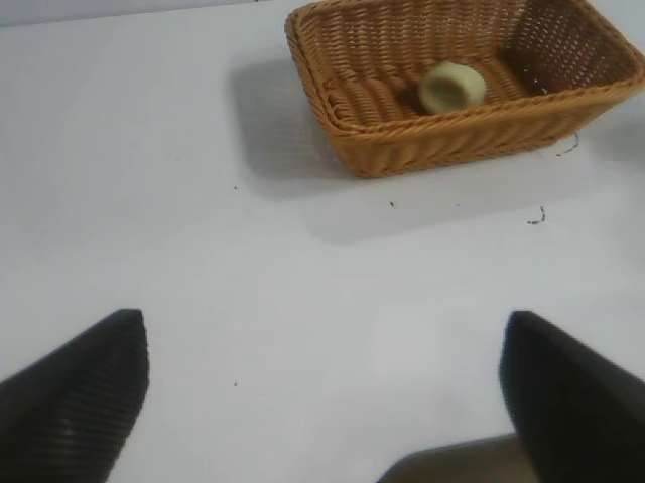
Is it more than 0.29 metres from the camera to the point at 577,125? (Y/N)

Y.

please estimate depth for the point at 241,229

0.414 metres, roughly.

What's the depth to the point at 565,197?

Close to 0.440 metres.

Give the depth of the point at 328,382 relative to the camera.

Roughly 0.341 metres.

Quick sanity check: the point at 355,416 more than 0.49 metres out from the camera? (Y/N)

N.

